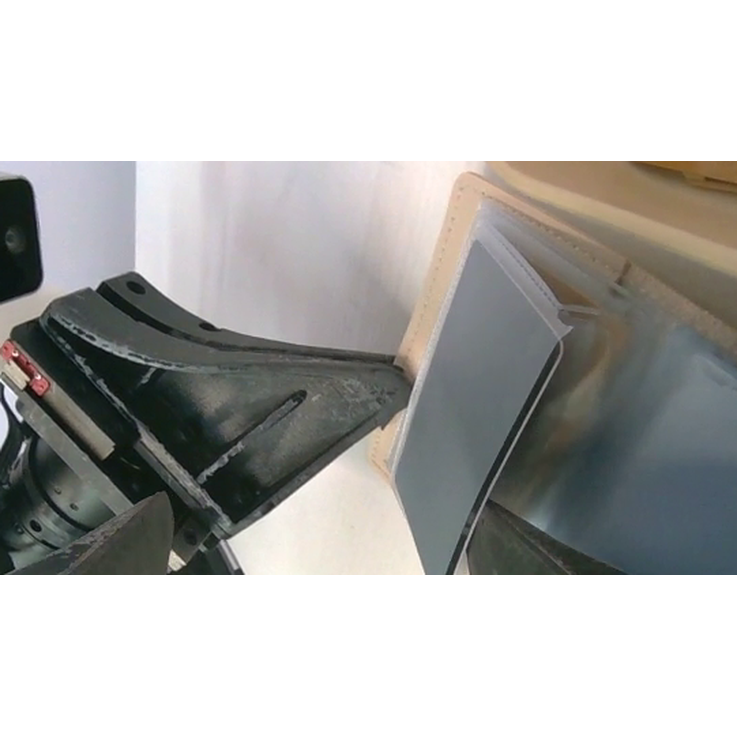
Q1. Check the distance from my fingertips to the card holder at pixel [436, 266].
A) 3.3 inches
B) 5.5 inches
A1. A) 3.3 inches

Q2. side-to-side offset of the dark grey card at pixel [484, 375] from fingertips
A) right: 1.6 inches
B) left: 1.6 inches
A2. A) right: 1.6 inches

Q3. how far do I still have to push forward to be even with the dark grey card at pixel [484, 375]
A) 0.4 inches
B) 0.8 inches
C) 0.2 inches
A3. B) 0.8 inches

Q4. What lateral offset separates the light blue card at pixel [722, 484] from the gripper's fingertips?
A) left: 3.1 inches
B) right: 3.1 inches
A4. B) right: 3.1 inches

